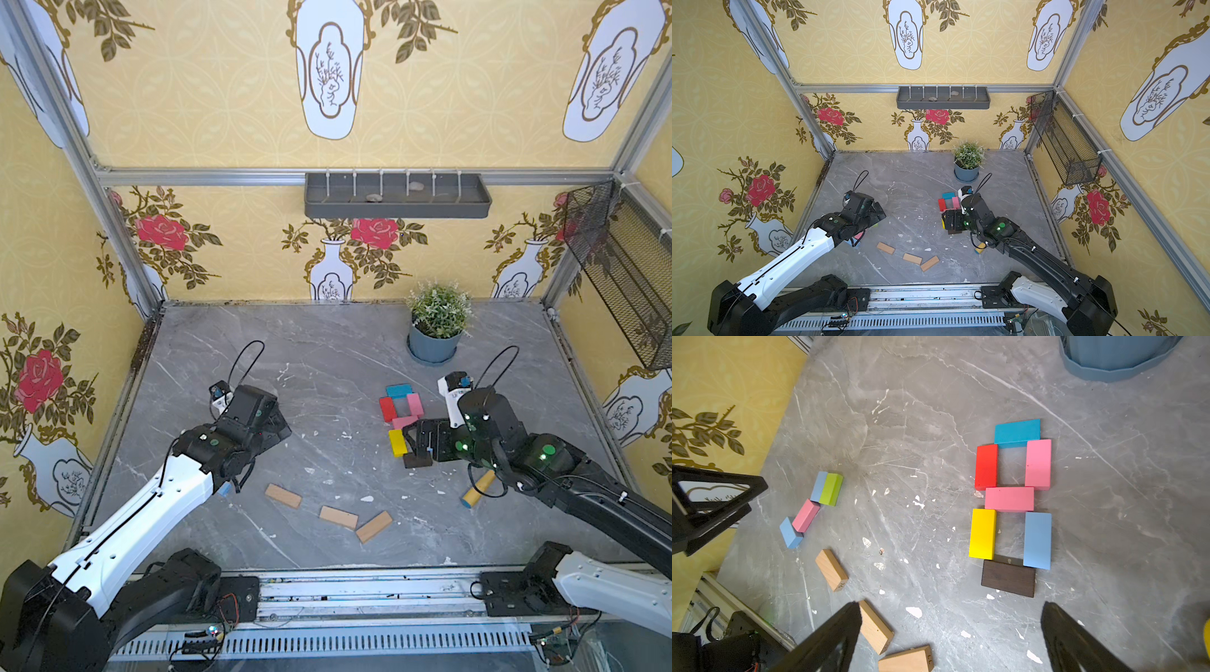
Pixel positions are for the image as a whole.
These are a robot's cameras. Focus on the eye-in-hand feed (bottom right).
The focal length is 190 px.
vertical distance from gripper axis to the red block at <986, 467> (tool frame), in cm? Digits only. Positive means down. -1.4
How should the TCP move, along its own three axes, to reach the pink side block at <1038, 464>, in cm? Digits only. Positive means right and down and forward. +11.4, -2.3, +17.4
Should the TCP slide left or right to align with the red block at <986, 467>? right
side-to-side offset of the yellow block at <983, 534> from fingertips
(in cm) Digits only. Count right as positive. +4.6
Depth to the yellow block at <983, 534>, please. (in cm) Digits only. 24.4
